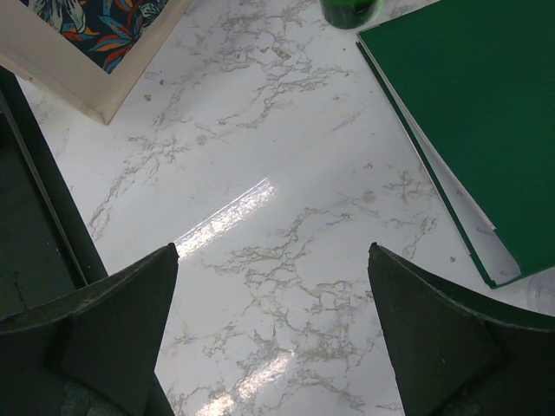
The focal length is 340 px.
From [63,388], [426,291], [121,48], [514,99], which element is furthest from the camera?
[121,48]

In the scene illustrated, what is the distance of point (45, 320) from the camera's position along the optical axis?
0.235ft

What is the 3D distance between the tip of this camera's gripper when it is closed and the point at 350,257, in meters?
0.200

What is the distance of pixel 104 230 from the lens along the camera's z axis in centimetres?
38.5

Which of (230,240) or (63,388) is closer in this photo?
(63,388)

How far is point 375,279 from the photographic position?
139 mm

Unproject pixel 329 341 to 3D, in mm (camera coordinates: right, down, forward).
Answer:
(51, 126, 322)

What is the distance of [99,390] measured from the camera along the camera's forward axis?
0.084 meters

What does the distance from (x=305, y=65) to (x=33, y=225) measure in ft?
1.215

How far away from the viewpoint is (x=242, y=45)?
399 millimetres

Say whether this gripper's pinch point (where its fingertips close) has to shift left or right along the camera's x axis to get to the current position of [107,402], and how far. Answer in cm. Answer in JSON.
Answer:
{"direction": "left", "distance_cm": 4.2}

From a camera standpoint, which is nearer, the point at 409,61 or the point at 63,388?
the point at 63,388

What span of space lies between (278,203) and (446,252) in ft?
0.554

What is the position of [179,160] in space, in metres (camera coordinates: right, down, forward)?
(-0.109, -0.055, 0.384)

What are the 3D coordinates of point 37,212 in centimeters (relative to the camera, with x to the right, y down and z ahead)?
(-28.6, 0.5, 40.2)

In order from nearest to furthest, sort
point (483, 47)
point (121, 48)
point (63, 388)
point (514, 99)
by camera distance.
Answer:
point (63, 388), point (514, 99), point (483, 47), point (121, 48)

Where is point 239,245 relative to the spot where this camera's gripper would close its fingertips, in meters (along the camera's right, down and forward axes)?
(-0.036, 0.018, 0.205)

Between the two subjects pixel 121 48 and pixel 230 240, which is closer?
pixel 230 240

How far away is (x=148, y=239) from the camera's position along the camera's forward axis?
1.224 feet

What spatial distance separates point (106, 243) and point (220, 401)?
21.0 cm

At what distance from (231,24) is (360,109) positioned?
0.629 ft

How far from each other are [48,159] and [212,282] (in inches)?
10.54

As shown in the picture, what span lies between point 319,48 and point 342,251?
0.749 ft

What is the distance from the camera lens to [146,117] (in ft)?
1.321

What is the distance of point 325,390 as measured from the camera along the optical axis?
1.031 ft

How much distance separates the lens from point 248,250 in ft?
1.153

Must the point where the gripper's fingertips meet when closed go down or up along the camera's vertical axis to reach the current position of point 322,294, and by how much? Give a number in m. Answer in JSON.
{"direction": "down", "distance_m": 0.063}
